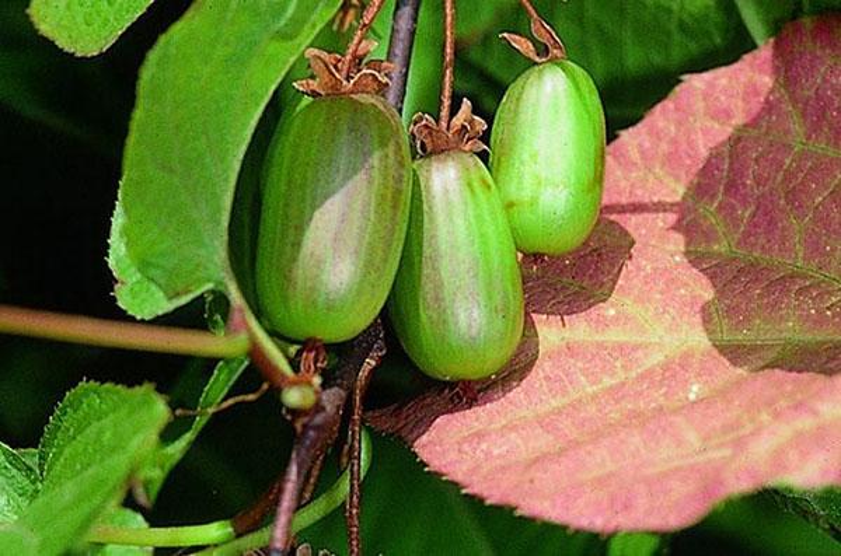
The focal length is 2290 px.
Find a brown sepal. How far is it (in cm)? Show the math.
Position in the image: (355, 74)
Edge pixels: (293, 83), (393, 69)
Span in pixels = √((393 - 293)² + (83 - 69)²) = 101 px
Actual span ≈ 1.0 cm
Distance = focal length · actual span / span in pixels = 2290 · 1.0 / 101 = 22.7 cm
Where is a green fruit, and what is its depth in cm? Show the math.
Position in the image: (332, 219)
Edge pixels: (310, 336), (355, 95)
Span in pixels = √((355 - 310)² + (336 - 95)²) = 245 px
Actual span ≈ 2.4 cm
Distance = focal length · actual span / span in pixels = 2290 · 2.4 / 245 = 22.4 cm
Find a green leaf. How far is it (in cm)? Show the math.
Position in the image: (196, 426)
Edge pixels: (146, 492), (240, 357)
Span in pixels = √((240 - 146)² + (492 - 357)²) = 165 px
Actual span ≈ 1.9 cm
Distance = focal length · actual span / span in pixels = 2290 · 1.9 / 165 = 26.4 cm
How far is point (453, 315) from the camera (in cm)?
23.5
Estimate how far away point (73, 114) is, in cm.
29.8
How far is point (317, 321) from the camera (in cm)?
22.7
